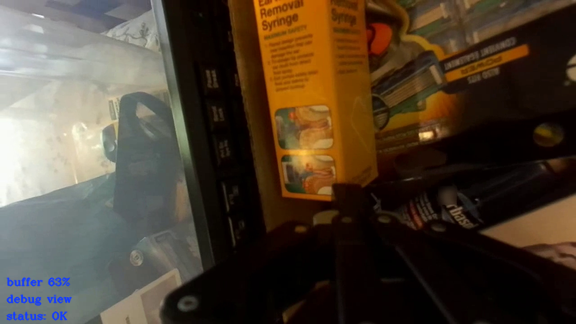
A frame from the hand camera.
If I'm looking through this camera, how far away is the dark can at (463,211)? 17.2 centimeters
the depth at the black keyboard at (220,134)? 17.4 centimeters
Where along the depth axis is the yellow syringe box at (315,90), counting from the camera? 16.3 centimeters
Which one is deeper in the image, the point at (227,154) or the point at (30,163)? the point at (30,163)
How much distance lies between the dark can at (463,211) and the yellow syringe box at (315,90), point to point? 9.9 centimeters
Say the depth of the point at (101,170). 46.4 centimeters
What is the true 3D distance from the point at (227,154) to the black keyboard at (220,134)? 1.1 centimeters
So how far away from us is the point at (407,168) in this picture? 18.1 centimeters
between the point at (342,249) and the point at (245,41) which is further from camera the point at (245,41)
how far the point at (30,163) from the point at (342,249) 62.7 centimeters
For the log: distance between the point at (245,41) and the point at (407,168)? 11.4 centimeters
